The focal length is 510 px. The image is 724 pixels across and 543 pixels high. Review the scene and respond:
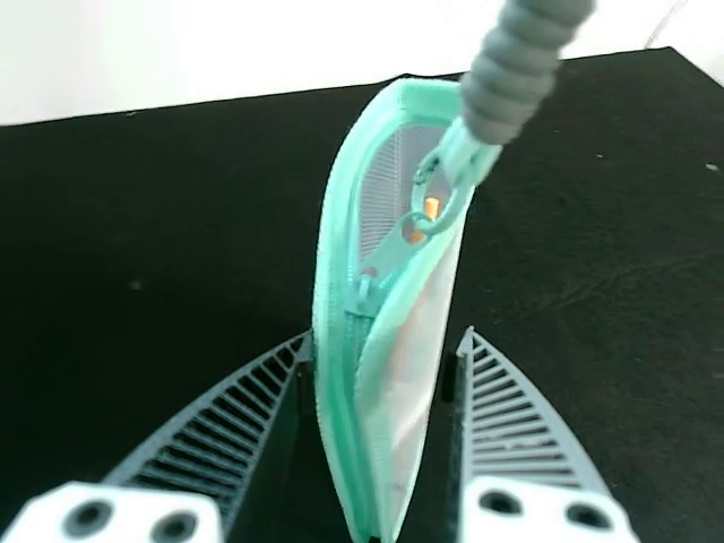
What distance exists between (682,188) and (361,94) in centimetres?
30.6

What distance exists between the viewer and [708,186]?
480mm

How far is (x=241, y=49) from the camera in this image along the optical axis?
0.47 m

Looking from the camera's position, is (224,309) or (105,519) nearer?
(105,519)

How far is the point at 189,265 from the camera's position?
348 mm

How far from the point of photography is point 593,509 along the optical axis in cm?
7.7

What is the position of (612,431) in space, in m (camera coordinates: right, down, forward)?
(0.167, 0.106, 0.329)

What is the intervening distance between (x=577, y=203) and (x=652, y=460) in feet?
0.70

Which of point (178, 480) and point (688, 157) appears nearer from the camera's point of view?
point (178, 480)

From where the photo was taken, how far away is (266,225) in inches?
14.80

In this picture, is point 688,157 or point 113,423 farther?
point 688,157

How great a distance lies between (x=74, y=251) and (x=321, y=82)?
300 millimetres

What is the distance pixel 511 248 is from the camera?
400 mm

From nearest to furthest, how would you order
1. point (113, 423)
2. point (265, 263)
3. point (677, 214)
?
point (113, 423), point (265, 263), point (677, 214)

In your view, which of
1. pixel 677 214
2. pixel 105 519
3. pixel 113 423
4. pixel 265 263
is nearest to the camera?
pixel 105 519

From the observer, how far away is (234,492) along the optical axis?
3.26 inches

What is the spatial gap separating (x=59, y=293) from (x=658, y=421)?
0.39 meters

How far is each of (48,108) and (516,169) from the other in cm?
40.4

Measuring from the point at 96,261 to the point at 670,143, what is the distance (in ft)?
1.73

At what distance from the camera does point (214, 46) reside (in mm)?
458

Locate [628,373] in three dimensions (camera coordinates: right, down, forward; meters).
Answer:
(0.190, 0.074, 0.353)

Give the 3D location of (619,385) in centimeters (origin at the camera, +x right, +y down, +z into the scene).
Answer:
(18.1, 8.1, 34.8)

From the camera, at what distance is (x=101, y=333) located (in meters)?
0.32
